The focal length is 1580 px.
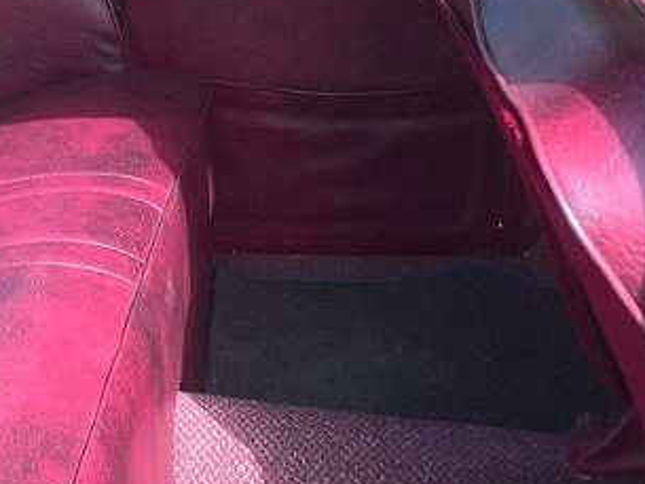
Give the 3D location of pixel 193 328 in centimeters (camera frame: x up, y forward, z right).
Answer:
(-13, 236, -19)

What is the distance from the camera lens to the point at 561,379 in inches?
101

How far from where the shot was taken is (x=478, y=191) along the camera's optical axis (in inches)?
116

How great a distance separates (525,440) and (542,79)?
793 millimetres

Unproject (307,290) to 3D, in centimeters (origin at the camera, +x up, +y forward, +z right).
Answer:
(-9, 288, -3)

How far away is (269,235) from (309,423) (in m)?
0.98

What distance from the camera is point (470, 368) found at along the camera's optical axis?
8.58 ft

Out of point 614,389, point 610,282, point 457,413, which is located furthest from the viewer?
point 457,413

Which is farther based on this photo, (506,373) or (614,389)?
(506,373)

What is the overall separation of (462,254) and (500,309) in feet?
0.72

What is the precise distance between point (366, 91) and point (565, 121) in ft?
5.21

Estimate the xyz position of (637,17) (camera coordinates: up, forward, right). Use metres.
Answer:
(0.20, 1.43, 0.27)

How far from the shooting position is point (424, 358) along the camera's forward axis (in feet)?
8.71

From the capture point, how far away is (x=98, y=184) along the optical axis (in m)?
2.13

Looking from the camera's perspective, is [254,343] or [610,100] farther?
[254,343]

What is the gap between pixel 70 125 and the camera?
2.39m

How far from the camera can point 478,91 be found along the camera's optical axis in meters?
2.84

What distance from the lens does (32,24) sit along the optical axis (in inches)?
104

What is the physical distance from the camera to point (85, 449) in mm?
1504

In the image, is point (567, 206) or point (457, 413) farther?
point (457, 413)

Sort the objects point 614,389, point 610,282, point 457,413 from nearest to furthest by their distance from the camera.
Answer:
point 610,282 < point 614,389 < point 457,413

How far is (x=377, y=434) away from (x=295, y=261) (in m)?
0.98

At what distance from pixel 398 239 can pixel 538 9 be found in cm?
156
